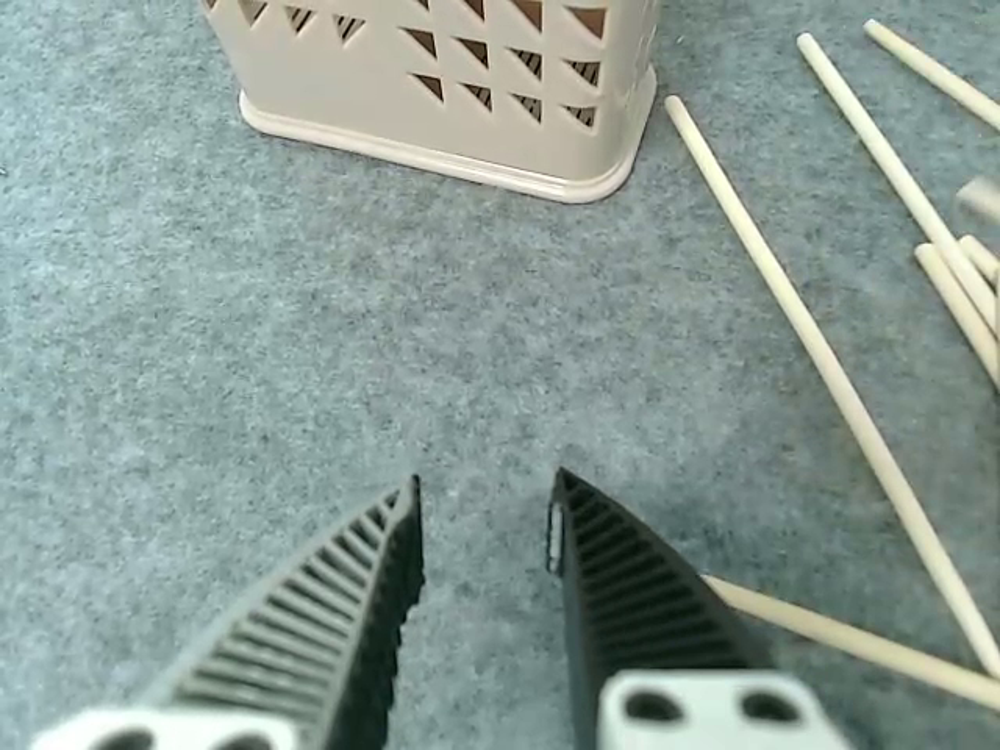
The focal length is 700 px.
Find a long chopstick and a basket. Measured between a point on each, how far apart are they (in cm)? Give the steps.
Long chopstick: pixel (828, 377), depth ≈ 19.8 cm
Basket: pixel (471, 94), depth ≈ 21.4 cm
Offset in the image plane ≈ 13.2 cm
Depth offset = 21.4 − 19.8 = 1.6 cm
Straight-line distance = √(offset in the image plane² + depth offset²) = √(13.2² + 1.6²) = 13.3 cm
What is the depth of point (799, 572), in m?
0.181
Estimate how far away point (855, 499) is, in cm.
18.7
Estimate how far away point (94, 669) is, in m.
0.184
